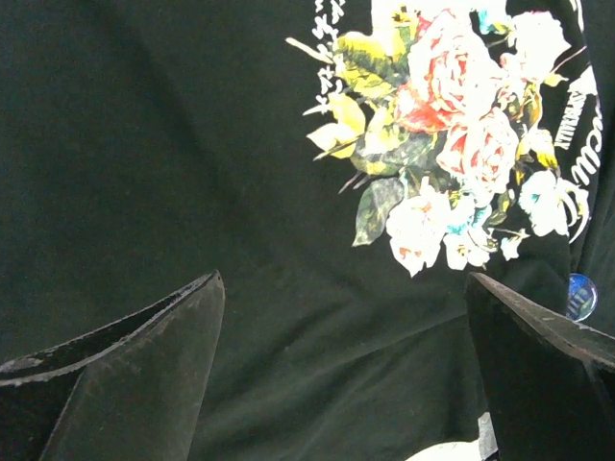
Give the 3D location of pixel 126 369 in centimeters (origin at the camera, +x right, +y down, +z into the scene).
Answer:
(-3.6, 2.8, 8.6)

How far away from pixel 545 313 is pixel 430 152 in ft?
0.59

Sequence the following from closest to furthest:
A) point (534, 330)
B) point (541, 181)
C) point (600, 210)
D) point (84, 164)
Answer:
1. point (534, 330)
2. point (84, 164)
3. point (541, 181)
4. point (600, 210)

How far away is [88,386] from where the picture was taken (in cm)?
7.5

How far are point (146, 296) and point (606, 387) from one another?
7.07 inches

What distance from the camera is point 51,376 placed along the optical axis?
68 mm

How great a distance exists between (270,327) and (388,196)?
10.3 cm

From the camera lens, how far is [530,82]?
0.29 m

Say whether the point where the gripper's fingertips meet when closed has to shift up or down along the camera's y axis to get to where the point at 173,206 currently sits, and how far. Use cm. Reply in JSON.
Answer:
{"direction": "up", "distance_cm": 3.0}

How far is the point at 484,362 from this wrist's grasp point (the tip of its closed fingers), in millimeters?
53

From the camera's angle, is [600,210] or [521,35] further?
[600,210]

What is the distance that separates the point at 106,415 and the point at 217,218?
5.19 inches

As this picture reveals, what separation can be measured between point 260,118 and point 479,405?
0.904ft

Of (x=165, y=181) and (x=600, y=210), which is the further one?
(x=600, y=210)

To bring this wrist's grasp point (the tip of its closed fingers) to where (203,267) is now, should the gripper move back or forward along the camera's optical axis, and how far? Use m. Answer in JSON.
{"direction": "forward", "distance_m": 0.056}

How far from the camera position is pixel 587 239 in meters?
0.36

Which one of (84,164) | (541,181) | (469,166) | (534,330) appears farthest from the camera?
(541,181)

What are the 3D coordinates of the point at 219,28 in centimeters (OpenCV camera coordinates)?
(-3.9, -9.2, 19.4)

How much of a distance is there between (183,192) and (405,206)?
133 mm

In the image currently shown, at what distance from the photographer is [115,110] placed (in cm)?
18.0

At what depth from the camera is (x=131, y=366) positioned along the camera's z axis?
0.291 feet

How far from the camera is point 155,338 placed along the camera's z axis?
9.8 cm

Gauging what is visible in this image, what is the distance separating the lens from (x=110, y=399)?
0.08 meters

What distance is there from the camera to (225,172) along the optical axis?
20.4 cm

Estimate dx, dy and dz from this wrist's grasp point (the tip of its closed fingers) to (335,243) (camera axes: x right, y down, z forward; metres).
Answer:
(0.003, -0.012, 0.089)

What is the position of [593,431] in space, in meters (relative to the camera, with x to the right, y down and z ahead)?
(0.050, 0.035, 0.067)

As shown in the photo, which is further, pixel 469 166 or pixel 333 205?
pixel 469 166
